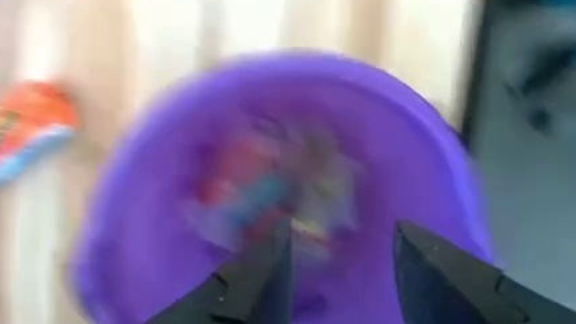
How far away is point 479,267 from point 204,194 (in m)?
0.188

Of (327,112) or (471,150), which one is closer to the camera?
(327,112)

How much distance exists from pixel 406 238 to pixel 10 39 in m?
0.274

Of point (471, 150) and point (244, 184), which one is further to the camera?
point (471, 150)

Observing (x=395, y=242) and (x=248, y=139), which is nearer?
(x=395, y=242)

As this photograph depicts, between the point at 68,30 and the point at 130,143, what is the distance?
15.6 centimetres

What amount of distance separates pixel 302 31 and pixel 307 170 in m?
0.094

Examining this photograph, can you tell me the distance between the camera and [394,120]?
185 millimetres

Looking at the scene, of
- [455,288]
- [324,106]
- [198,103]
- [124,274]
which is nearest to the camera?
[455,288]

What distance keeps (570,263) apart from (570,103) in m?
0.522

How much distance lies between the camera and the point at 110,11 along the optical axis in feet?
0.886

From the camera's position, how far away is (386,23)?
0.296 metres

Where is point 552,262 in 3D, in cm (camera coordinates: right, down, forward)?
(84.0, 31.7, 132.7)

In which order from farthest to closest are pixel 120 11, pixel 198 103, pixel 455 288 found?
1. pixel 120 11
2. pixel 198 103
3. pixel 455 288

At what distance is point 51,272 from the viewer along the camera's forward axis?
0.974ft

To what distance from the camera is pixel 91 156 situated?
286 millimetres

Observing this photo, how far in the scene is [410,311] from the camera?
0.092 metres

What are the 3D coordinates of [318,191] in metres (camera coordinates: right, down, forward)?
(0.020, 0.019, 0.279)

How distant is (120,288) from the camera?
17.7 cm

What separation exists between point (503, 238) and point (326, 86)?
130.3 centimetres

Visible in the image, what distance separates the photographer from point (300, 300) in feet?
0.882

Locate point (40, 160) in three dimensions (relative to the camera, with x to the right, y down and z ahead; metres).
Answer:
(-0.158, -0.001, 0.281)

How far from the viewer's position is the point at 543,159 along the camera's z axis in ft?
4.050
